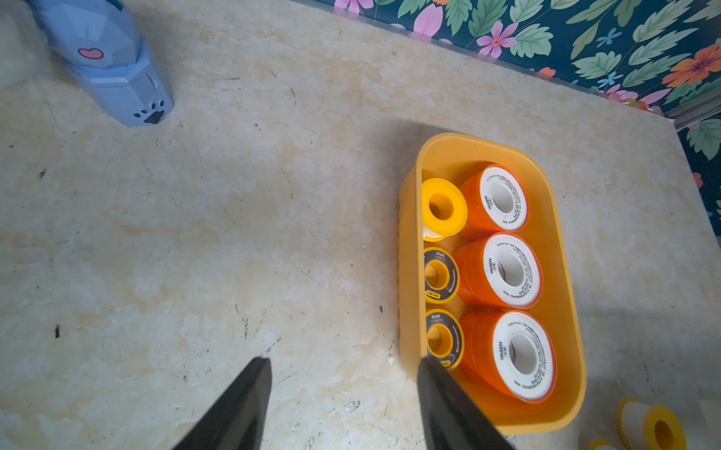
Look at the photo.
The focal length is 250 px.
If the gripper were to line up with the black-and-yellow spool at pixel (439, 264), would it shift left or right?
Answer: Right
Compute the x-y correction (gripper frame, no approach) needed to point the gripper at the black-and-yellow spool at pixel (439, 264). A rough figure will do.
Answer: 96 mm right and 69 mm down
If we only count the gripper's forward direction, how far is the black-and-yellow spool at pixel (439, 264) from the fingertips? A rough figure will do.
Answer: 160 mm
